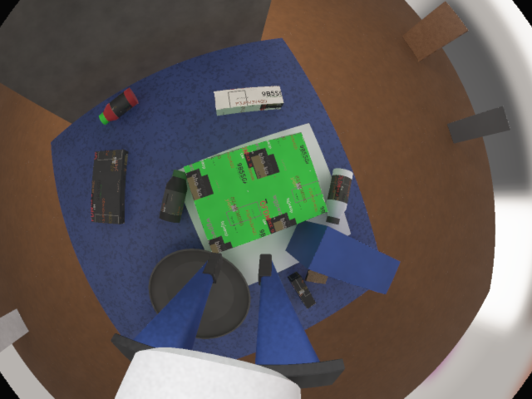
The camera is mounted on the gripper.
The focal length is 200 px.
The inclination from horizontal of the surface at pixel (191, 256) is 33°.
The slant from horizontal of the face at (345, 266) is 0°.
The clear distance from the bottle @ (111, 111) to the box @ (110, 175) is 6 cm.
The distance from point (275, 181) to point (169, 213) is 20 cm.
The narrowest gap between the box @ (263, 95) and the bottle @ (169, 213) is 14 cm.
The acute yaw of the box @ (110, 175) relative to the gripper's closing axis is 88°.
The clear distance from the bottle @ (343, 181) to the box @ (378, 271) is 2 cm.
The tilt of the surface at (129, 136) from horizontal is 0°.
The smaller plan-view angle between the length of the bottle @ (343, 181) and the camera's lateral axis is 75°.
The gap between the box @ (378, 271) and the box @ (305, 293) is 4 cm.
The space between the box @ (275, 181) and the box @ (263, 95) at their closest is 9 cm.
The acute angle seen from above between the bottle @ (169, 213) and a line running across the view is 76°.
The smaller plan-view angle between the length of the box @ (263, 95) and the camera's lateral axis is 10°.
